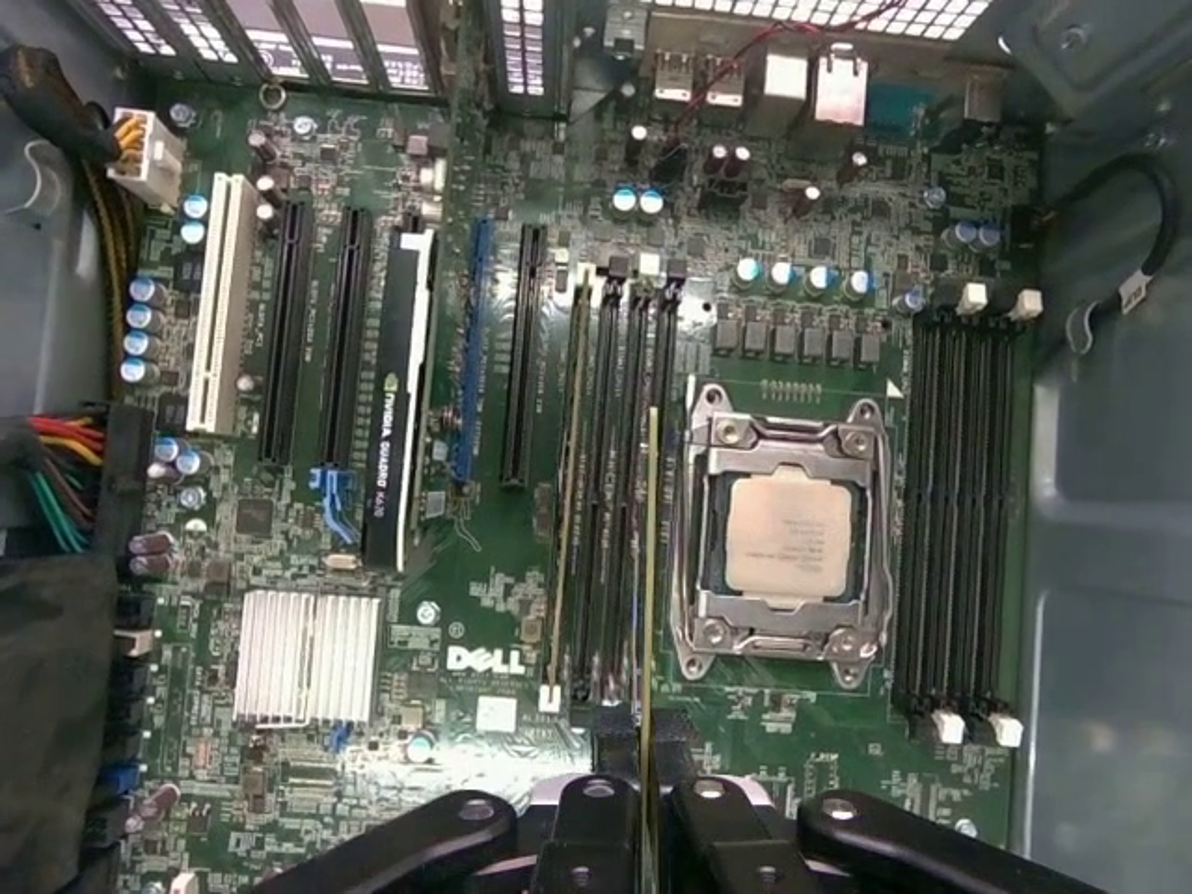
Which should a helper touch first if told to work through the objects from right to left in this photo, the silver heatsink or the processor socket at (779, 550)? the processor socket
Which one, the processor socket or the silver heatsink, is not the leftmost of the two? the processor socket
